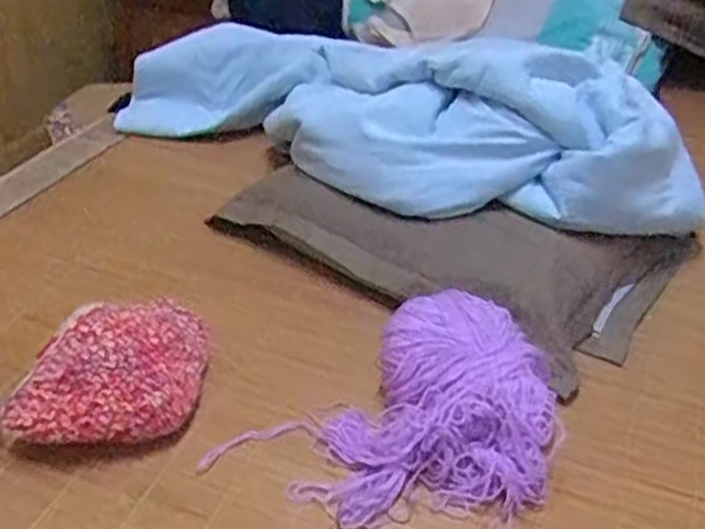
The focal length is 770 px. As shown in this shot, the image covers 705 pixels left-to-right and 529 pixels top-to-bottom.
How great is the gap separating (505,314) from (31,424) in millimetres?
421

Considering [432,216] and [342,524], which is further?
[432,216]

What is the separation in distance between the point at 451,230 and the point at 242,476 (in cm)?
35.8

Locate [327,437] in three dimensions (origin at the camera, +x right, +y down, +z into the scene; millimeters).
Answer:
(-21, 151, 668)

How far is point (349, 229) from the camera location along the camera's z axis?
885mm

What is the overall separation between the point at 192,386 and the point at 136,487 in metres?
0.10

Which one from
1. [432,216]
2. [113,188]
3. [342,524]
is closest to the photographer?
[342,524]

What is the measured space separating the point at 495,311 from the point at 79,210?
55.7 centimetres

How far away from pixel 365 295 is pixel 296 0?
866 millimetres

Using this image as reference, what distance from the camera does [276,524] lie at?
1.995 feet

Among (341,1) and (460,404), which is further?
(341,1)

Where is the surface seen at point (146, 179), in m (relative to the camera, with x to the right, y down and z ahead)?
(-0.274, -0.113, 1.018)

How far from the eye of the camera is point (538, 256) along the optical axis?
84.3cm

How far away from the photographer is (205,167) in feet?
3.45

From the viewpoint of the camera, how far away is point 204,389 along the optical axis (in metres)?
0.72

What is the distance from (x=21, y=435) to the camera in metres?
0.62

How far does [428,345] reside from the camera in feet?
2.24

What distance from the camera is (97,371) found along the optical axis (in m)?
0.64

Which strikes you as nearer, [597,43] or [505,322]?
[505,322]

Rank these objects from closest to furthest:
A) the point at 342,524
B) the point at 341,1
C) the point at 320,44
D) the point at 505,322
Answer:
1. the point at 342,524
2. the point at 505,322
3. the point at 320,44
4. the point at 341,1

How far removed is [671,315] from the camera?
0.87 meters

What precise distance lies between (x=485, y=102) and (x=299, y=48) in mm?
453

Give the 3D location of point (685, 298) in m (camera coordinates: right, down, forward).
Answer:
(0.395, 0.040, 0.907)
